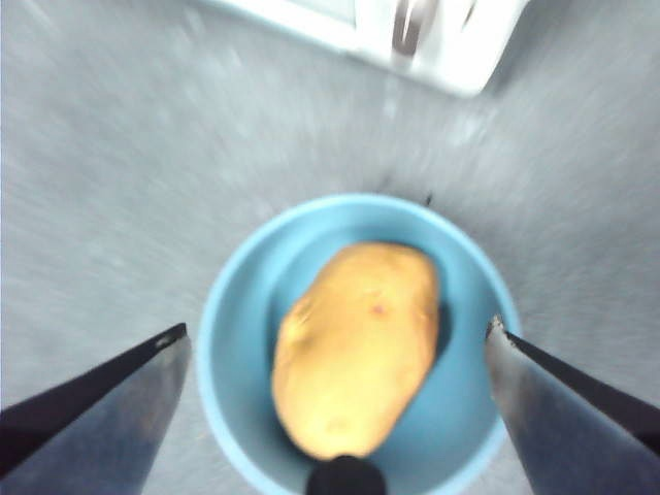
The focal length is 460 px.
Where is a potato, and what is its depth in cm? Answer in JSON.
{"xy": [358, 337], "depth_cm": 17.7}
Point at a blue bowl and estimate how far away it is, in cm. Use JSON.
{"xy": [448, 433], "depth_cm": 19.3}
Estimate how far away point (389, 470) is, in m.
0.194
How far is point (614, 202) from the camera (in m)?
0.236
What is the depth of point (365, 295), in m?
0.183
